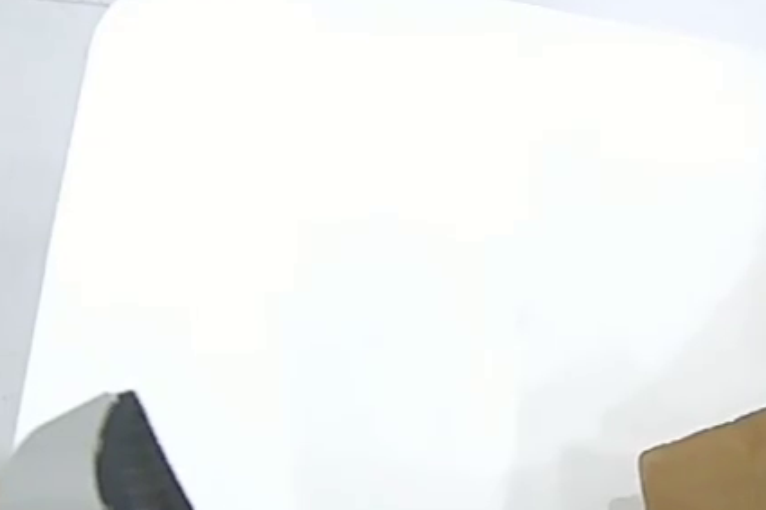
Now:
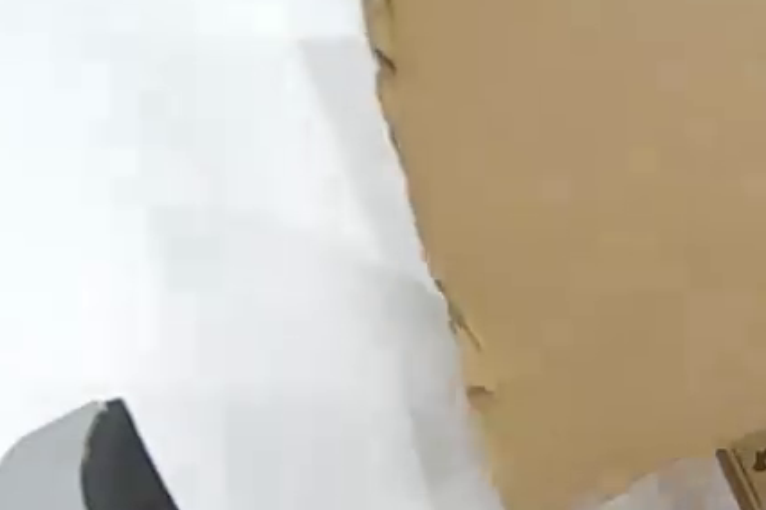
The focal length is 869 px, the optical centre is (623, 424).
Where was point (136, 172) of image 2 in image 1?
out of view
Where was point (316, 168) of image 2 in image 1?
out of view
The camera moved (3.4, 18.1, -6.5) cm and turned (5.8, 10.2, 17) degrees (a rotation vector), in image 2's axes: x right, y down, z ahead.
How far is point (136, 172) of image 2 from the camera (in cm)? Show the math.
Match in image 1: out of view, so can't triangulate
Depth ≈ 23.2 cm
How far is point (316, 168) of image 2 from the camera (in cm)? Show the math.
Match in image 1: out of view, so can't triangulate
Depth ≈ 25.5 cm
